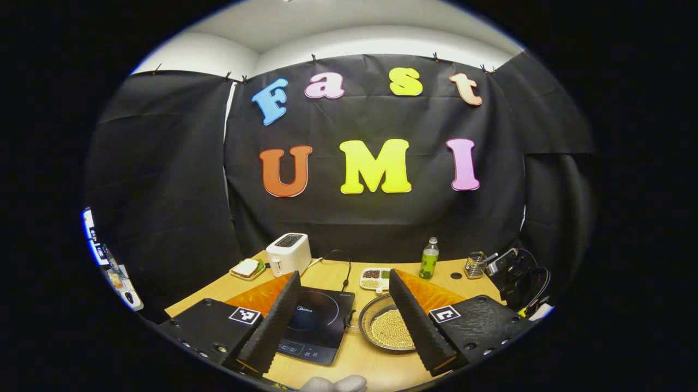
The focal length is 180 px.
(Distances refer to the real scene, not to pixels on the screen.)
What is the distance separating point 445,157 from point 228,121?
53.62 inches

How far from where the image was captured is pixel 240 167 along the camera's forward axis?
88.7 cm

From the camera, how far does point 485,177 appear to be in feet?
2.238

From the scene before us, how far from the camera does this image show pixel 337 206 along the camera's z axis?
0.854 metres

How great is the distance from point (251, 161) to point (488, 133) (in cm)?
135.3

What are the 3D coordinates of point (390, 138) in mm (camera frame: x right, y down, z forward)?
(211, -342, 791)

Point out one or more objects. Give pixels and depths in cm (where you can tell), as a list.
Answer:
- pot (385,329)
- cooktop (316,324): 33.5 cm

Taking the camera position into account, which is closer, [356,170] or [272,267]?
[272,267]

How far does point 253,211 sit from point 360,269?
26.85 inches

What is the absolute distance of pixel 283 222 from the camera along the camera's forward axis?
2.917 ft

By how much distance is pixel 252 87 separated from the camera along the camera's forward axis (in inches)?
33.61

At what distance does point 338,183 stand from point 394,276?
0.735 m

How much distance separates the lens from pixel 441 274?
568 mm

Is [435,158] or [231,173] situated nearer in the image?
[435,158]

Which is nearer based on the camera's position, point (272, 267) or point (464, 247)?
point (272, 267)

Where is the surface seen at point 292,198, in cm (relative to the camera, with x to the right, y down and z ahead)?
(-28.7, -0.1, 87.7)

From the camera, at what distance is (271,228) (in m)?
0.899

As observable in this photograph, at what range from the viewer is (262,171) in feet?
2.898
